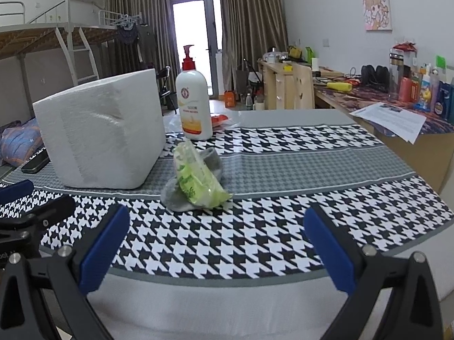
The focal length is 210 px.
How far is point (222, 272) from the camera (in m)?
0.17
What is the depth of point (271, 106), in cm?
254.6
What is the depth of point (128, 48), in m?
3.45
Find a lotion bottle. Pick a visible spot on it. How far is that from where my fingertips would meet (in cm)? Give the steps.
Where the fingertips would meet: at (218, 203), depth ≈ 12.9 cm
Lotion bottle: at (191, 87), depth ≈ 39.0 cm
Forward = object depth - fingertip depth = 39.0 - 12.9 = 26.1 cm
Right of the fingertips ≈ -4.8 cm
Down from the fingertips ≈ -14.7 cm
Straight-line distance = √(forward² + right² + down²) = √(26.1² + (-4.8)² + (-14.7)²) = 30.3 cm
